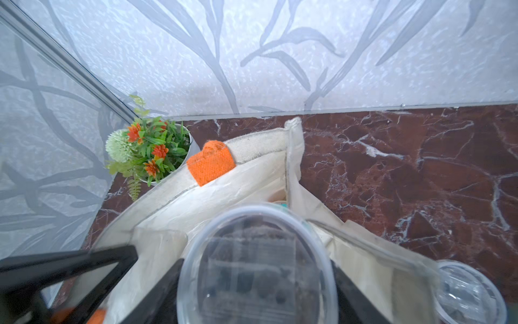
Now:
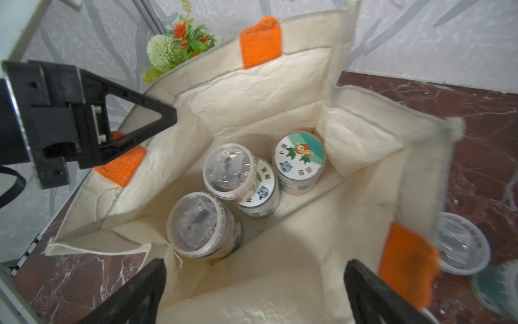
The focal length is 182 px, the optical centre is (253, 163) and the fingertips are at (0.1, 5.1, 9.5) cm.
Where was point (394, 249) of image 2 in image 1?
out of view
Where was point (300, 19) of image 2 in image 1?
[245, 138]
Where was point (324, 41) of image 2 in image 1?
[276, 147]
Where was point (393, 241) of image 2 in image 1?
out of view
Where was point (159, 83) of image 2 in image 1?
[108, 230]
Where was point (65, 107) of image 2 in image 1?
out of view
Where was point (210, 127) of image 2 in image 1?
[181, 230]
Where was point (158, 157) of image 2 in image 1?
[123, 306]
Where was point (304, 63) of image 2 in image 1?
[262, 165]
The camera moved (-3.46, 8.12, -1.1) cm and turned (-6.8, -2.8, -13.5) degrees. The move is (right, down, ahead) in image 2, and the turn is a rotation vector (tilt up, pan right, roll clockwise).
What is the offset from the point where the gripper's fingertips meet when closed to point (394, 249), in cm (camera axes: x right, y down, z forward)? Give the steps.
Same point in image 1: out of view, so can't triangulate
Depth by eye ≈ 12.7 cm
Right of the camera ≈ 9.9 cm
Down from the camera ≈ 5.6 cm
Offset = (right, down, depth) - fingertips = (9.9, 5.6, 12.7) - (0.1, 5.1, 9.5) = (9.8, 0.5, 3.2) cm
Between the fingers? no
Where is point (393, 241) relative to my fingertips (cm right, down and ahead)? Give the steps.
Same point in image 1: out of view, so can't triangulate
Depth by eye ≈ 12.8 cm
Right of the camera ≈ 9.9 cm
Down from the camera ≈ 5.1 cm
Offset = (right, down, depth) - fingertips = (9.9, 5.1, 12.8) - (0.1, 5.1, 9.5) = (9.8, 0.0, 3.3) cm
Between the fingers? no
